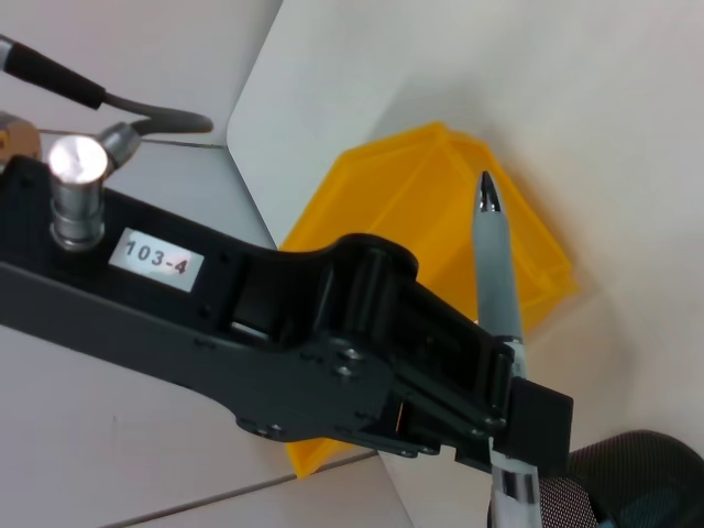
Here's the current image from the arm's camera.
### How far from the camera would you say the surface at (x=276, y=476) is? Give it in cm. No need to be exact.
52 cm

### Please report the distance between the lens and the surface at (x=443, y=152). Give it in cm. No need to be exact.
44 cm

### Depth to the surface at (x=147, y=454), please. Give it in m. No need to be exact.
0.48 m

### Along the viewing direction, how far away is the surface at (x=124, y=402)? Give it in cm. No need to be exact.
50 cm

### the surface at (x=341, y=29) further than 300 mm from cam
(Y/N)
Y

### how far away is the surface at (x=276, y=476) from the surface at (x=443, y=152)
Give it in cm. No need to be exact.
28 cm

